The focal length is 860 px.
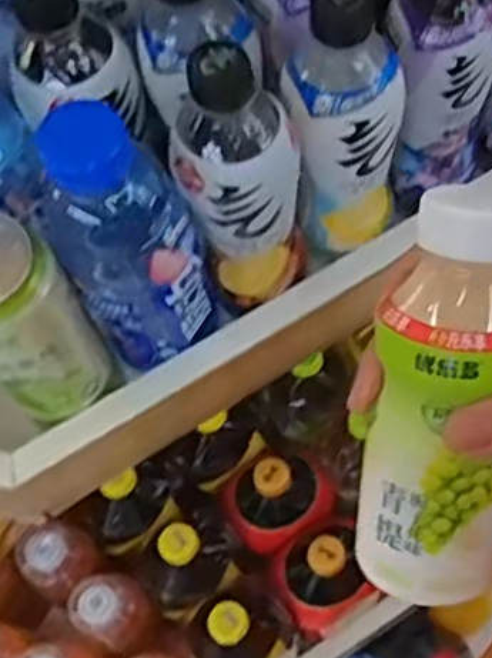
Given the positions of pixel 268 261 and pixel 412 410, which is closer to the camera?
pixel 412 410

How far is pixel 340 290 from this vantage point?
0.543 metres

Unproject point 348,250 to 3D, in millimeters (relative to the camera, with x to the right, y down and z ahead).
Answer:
(66, -49, 552)

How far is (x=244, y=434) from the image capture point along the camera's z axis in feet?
2.620

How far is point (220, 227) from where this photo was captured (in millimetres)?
469

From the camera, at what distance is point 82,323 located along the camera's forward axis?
0.479m

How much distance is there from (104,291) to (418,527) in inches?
8.63

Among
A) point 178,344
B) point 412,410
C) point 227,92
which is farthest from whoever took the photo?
point 178,344

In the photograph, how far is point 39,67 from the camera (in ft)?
1.519

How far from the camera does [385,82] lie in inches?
17.72

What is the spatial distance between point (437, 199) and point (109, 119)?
176mm

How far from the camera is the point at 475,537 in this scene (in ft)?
1.042

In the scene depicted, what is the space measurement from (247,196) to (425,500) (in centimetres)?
19.5

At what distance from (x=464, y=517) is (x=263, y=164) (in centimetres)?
21.1

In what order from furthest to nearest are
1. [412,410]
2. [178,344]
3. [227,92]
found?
1. [178,344]
2. [227,92]
3. [412,410]

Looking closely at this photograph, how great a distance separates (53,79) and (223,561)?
1.529 feet

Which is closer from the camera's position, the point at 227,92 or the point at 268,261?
the point at 227,92

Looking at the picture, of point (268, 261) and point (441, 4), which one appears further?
point (268, 261)

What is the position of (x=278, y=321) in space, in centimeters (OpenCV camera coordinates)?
(2.1, -0.4, 53.1)

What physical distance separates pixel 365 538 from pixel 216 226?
20.1 cm

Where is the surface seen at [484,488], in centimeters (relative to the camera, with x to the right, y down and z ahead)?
(8.8, 5.9, 30.9)

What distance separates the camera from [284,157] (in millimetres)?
451

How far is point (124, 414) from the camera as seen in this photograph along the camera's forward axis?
1.715 ft
